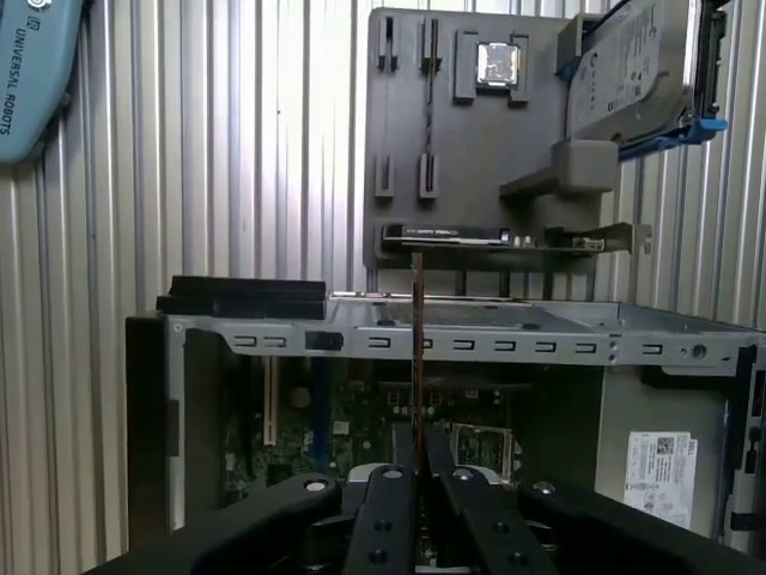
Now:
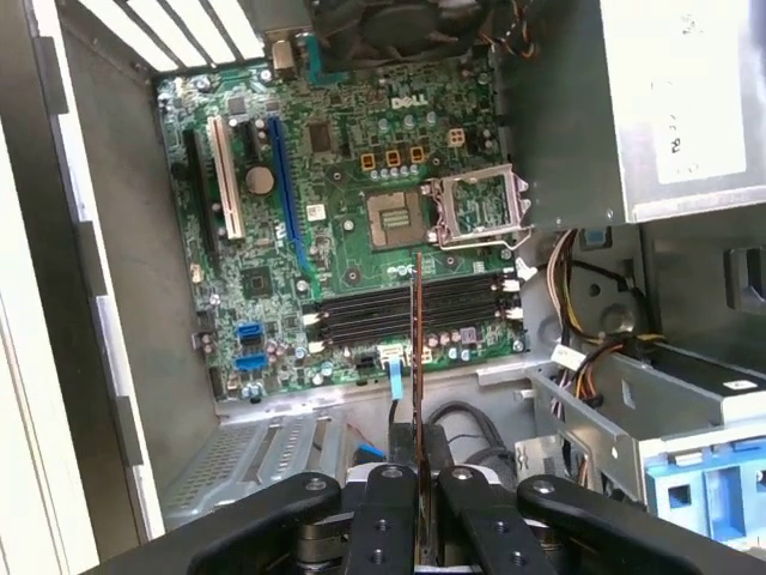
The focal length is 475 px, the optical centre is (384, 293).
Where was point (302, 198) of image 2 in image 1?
[332, 414]
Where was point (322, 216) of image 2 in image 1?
[346, 431]
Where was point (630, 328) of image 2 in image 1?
hidden
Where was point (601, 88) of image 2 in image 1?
[588, 473]
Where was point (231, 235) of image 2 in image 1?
[266, 442]
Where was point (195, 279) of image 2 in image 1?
[228, 468]
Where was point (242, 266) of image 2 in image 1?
[270, 461]
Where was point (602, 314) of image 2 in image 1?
hidden
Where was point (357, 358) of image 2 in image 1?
hidden
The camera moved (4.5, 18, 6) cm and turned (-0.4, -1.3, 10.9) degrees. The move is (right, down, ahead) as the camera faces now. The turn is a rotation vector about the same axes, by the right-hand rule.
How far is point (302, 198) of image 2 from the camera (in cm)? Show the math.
Same point in image 1: (332, 414)
Lens distortion: small
Without the rotation = (332, 414) rotated by (0.4, 1.3, -10.9) degrees = (366, 417)
Shift in y = 417 − 198 = 219 px
Pixels from centre = 417 − 293 = 124 px
Depth = (focal length × move down − pixels from centre × move ahead) / shift = (475 × 18 − 124 × 6) / 219 = (8550 − 744) / 219 = 7806 / 219 = 35.6 cm
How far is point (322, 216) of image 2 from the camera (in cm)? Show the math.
Same point in image 1: (346, 431)
Lens distortion: small
Without the rotation = (346, 431) rotated by (0.4, 1.3, -10.9) degrees = (383, 431)
Shift in y = 431 − 216 = 215 px
Pixels from centre = 431 − 293 = 138 px
Depth = (focal length × move down − pixels from centre × move ahead) / shift = (475 × 18 − 138 × 6) / 215 = (8550 − 828) / 215 = 7722 / 215 = 35.9 cm
